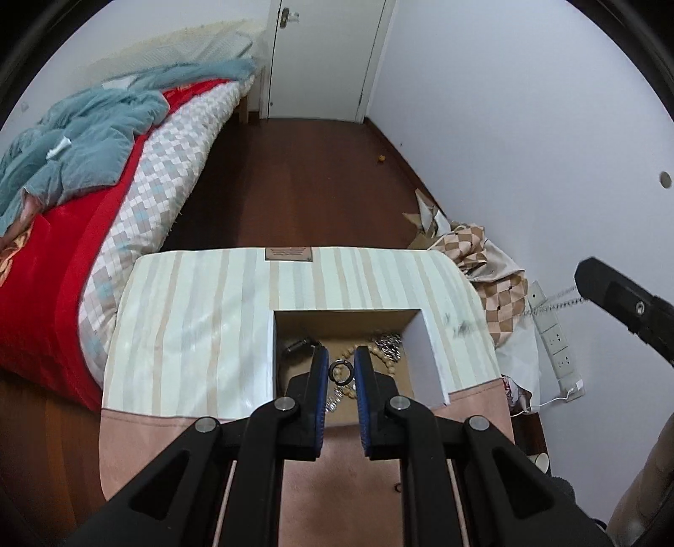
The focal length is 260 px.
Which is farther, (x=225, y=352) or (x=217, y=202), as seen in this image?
(x=217, y=202)

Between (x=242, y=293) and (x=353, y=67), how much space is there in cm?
218.5

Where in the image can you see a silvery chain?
[390,343]

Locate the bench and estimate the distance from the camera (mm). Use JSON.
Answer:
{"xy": [202, 320], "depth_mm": 308}

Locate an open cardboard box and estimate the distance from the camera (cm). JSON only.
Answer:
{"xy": [415, 349], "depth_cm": 30.6}

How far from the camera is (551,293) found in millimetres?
650

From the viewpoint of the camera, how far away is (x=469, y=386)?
0.320 m

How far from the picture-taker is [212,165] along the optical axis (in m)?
1.275

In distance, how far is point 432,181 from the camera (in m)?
1.288

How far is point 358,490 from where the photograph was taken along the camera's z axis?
0.224m

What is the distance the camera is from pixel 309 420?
7.5 centimetres

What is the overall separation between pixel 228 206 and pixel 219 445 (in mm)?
1212

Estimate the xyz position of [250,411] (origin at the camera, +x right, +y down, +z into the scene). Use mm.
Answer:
(-102, 143, 257)

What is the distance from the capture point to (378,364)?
1.048 ft

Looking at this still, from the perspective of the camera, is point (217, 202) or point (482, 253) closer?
point (482, 253)

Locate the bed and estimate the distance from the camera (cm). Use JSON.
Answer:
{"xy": [139, 202], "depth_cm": 38.6}

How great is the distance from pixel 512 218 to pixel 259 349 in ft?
3.159

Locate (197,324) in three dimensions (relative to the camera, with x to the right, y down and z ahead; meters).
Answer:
(-0.188, 0.051, 0.303)

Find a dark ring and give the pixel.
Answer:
[340, 371]

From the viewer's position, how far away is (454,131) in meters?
1.012

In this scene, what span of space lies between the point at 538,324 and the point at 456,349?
0.629m
